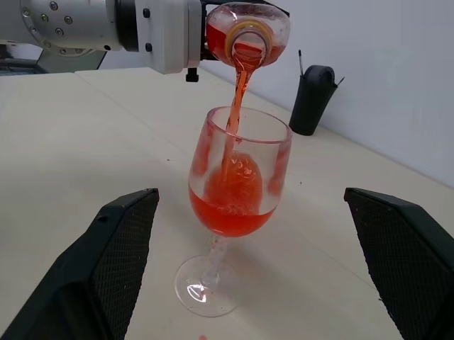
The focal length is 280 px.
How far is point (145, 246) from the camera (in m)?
0.090
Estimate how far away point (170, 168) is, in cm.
42.4
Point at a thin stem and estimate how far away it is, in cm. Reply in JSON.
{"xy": [210, 276], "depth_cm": 28.4}
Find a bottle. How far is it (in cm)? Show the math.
Position in the image: (246, 33)
Endpoints: (207, 37), (288, 37)
Size in pixels = 288 - 207 = 81 px
Real size ≈ 5.6 cm
Distance = focal length * real size / size in pixels = 280 * 5.6 / 81 = 19.4 cm
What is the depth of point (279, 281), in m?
0.297
